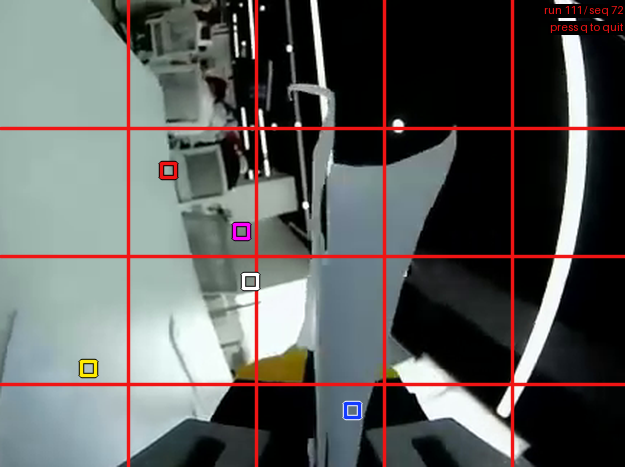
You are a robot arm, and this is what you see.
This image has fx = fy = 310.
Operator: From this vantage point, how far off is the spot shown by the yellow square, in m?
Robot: ~0.146 meters
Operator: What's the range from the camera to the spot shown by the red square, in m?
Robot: ~0.794 meters
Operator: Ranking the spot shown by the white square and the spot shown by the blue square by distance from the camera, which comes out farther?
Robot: the spot shown by the white square
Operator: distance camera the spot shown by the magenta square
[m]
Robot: ~7.372 meters
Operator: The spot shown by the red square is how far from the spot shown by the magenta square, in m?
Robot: ~6.710 meters
